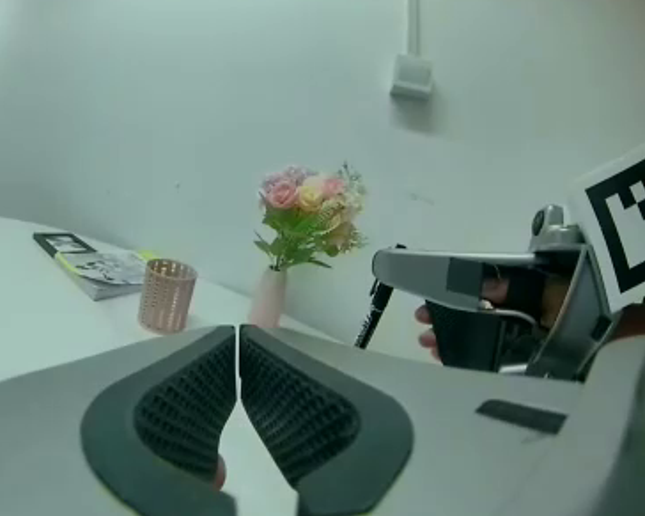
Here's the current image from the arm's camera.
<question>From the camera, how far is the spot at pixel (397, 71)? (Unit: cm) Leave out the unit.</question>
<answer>53.9</answer>
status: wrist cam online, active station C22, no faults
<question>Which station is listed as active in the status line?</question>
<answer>The active station is C22.</answer>
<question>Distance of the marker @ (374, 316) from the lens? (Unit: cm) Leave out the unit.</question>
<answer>22.0</answer>
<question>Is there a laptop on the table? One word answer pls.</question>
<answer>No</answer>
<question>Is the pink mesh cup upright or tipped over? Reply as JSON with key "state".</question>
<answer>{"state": "upright"}</answer>
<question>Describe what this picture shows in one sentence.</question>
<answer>A gripper's dark textured jaws are in the foreground of a white table with a pink mesh cup, a book or magazine and a vase of flowers, while a second hand-held gripper on the right holds a black pen-like object.</answer>
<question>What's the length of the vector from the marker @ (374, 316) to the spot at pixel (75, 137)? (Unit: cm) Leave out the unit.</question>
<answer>104.9</answer>
